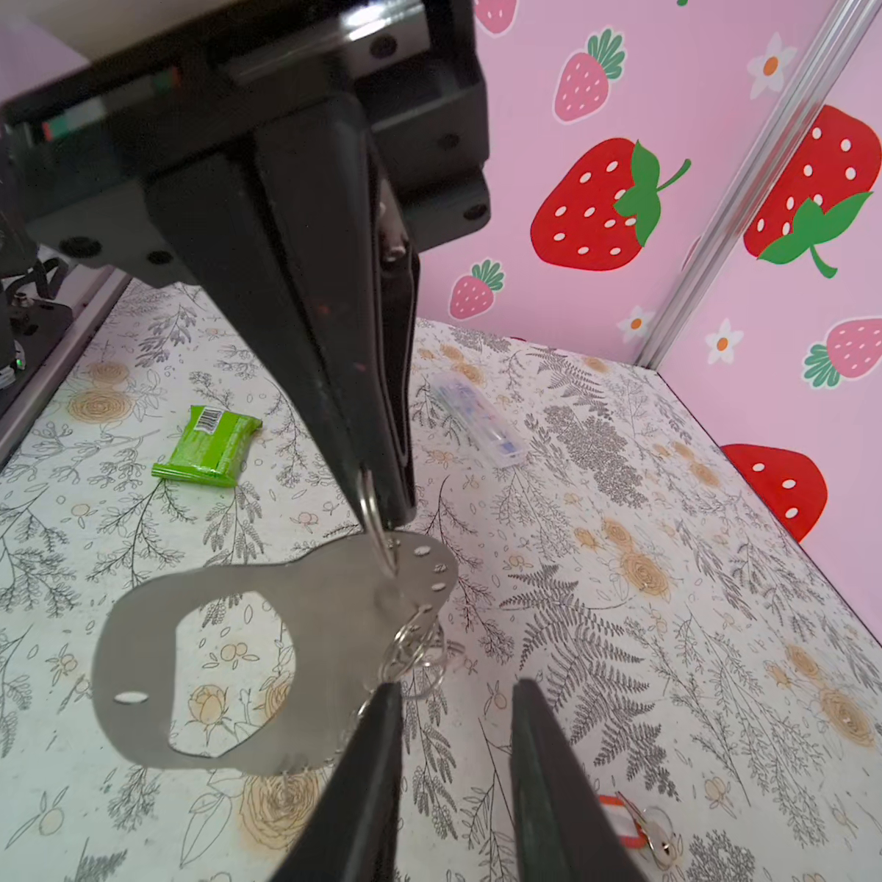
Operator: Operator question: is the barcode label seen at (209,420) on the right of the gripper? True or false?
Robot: false
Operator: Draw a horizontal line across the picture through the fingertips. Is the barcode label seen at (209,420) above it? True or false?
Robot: true
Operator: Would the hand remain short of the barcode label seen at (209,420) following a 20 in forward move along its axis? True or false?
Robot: false
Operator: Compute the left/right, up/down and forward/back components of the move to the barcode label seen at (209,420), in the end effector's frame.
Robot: left: 7.2 in, down: 3.0 in, forward: 11.0 in
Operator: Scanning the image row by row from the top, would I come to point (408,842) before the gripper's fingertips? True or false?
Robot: false
